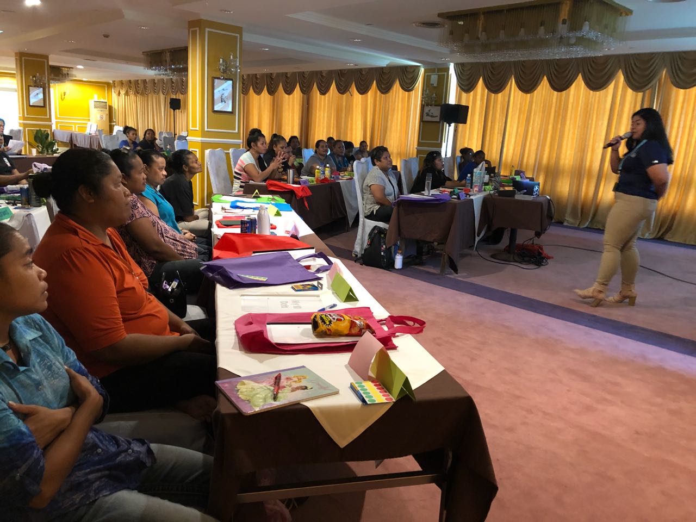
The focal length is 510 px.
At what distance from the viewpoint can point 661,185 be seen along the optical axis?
135 inches

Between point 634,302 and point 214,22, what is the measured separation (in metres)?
5.60

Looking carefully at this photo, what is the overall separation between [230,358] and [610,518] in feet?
4.66

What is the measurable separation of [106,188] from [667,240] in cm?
755

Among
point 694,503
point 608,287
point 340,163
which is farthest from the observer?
point 340,163

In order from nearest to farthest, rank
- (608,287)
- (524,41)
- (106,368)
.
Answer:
(106,368) < (608,287) < (524,41)

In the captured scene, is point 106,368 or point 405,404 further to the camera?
point 106,368

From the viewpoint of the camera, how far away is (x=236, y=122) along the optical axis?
22.6 ft

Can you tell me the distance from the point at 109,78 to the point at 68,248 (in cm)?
1659

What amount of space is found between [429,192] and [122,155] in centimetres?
300

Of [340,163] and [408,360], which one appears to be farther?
[340,163]

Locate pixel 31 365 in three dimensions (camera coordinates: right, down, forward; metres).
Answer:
(-0.63, 0.21, 1.00)

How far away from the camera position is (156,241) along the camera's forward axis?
2.40 m

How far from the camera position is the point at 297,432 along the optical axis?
1.12 metres

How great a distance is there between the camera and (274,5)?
17.3ft

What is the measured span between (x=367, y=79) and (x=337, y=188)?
14.8 ft

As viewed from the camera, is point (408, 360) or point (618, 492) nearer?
point (408, 360)

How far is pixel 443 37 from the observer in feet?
18.7

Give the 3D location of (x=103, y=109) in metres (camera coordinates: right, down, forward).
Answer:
(-7.96, -4.92, 16.45)

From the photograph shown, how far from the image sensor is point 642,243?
22.1ft

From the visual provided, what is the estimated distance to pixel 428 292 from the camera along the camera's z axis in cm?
412

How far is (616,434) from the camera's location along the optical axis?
7.34ft

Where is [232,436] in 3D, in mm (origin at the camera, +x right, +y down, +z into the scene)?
(-246, 374, 1077)
